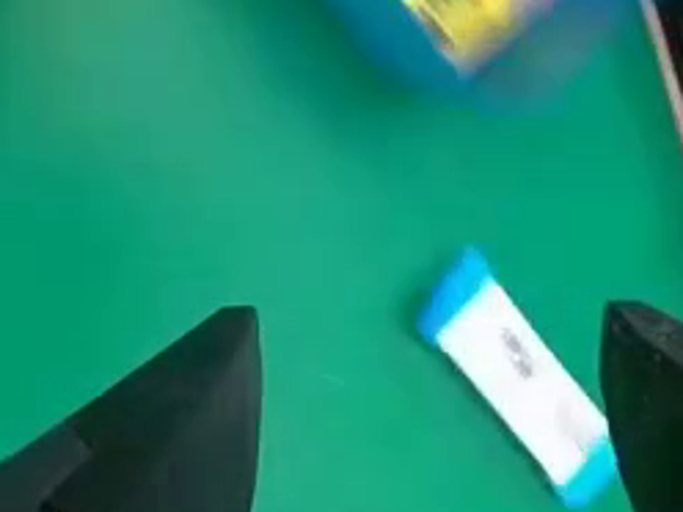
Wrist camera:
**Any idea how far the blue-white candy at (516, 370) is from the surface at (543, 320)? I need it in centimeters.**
2.3 centimeters

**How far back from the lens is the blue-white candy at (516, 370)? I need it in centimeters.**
31.1 centimeters

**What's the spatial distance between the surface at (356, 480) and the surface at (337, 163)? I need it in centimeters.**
10.7 centimeters

